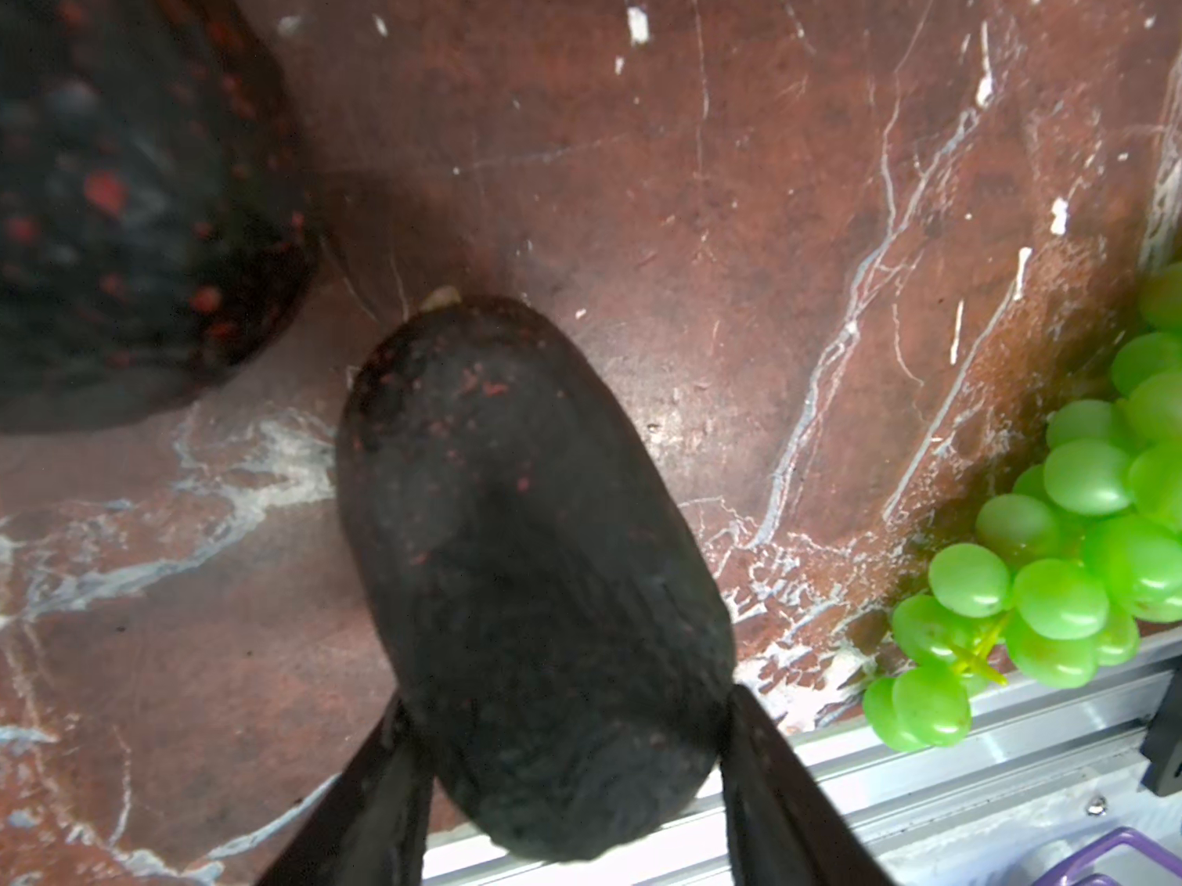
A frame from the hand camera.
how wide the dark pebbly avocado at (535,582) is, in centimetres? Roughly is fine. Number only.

5

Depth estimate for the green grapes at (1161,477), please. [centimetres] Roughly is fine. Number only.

12

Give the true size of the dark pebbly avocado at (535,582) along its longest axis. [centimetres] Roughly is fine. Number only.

8

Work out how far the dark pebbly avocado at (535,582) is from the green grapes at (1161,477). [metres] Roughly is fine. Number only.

0.15

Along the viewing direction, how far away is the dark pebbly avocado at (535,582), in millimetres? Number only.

69

